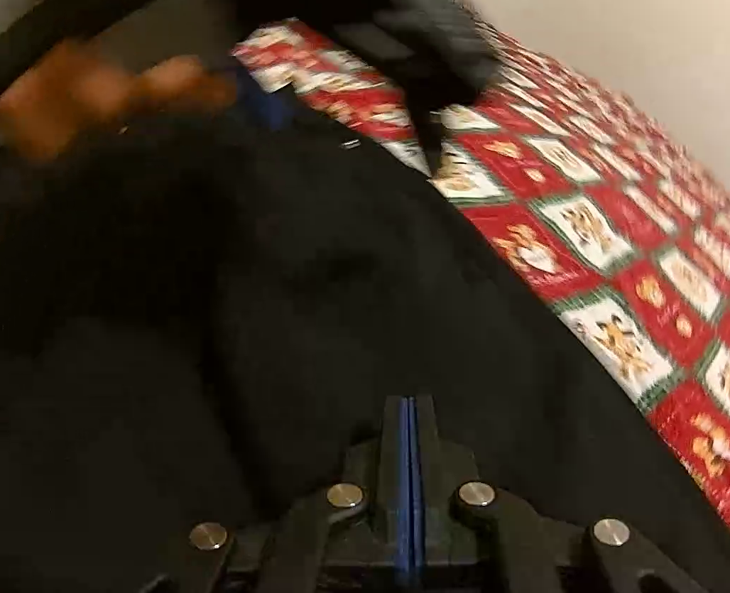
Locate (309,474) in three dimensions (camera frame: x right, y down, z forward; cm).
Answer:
(-1.8, 5.4, 12.6)

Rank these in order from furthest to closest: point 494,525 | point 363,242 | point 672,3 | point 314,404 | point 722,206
1. point 672,3
2. point 722,206
3. point 363,242
4. point 314,404
5. point 494,525

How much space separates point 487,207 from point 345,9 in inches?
8.81

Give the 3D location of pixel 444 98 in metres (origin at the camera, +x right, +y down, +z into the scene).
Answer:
(0.024, -0.063, 0.127)

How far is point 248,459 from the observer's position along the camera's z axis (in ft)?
0.425

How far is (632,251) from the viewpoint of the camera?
1.055 feet

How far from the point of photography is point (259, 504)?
0.399ft

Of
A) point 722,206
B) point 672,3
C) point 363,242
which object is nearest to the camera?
point 363,242

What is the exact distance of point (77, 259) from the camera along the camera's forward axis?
0.518 feet

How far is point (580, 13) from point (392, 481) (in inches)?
84.37

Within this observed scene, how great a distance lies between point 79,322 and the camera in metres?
0.145

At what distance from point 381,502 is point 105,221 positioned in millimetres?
170

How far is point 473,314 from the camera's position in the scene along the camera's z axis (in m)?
0.202

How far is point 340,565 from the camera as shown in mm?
65

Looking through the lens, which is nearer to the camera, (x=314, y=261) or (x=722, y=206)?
(x=314, y=261)

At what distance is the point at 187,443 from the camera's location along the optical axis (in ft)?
0.426

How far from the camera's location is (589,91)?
2.871ft

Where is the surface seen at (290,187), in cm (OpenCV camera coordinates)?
(-4.0, -5.8, 22.8)

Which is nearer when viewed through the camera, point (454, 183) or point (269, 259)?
point (269, 259)

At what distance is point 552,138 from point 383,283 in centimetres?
36.5

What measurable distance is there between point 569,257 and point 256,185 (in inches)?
8.48

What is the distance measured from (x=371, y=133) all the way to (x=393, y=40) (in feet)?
0.736

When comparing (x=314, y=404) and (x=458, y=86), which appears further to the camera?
(x=314, y=404)
